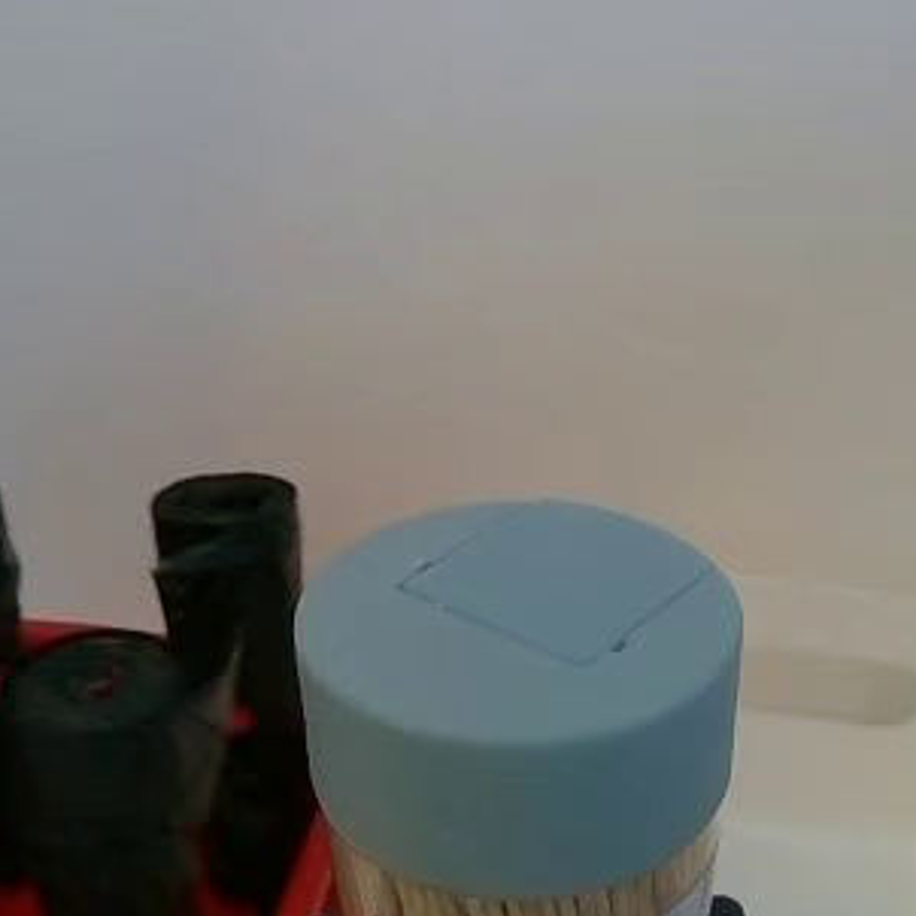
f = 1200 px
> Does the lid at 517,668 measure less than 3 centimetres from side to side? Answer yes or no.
No.
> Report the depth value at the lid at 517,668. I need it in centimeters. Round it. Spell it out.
Twelve centimetres.
